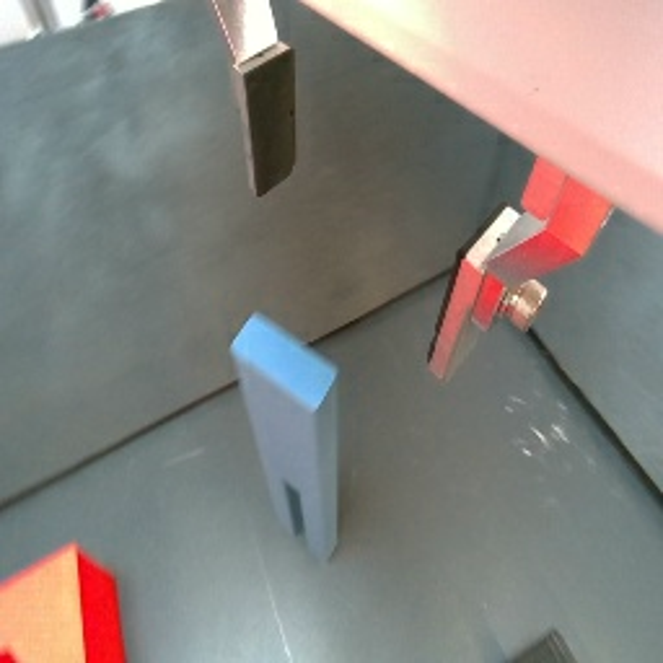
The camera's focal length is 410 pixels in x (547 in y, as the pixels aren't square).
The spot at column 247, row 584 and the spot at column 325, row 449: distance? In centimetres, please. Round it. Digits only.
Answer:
13
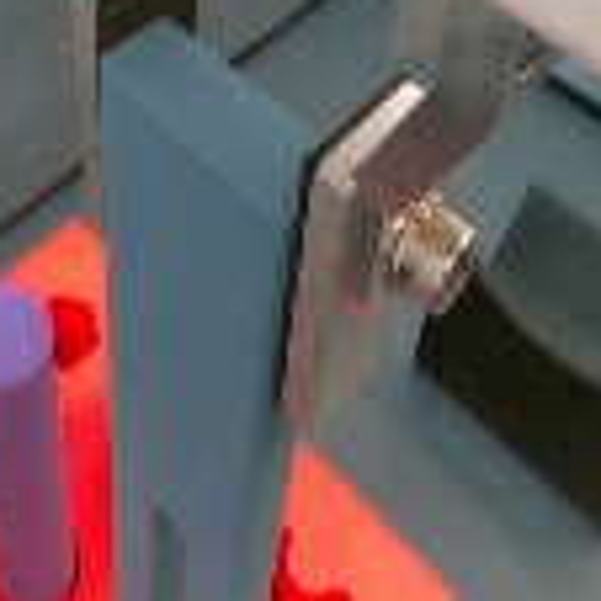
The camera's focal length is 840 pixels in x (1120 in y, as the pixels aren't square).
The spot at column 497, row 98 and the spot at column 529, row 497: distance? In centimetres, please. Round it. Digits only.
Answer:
35
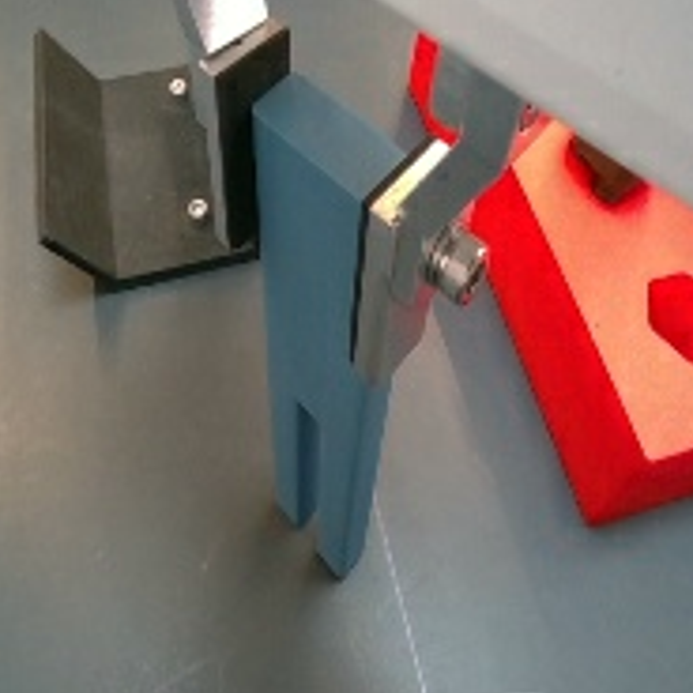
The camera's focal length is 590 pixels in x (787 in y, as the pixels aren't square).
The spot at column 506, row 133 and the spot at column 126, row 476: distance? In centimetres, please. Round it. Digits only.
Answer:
20
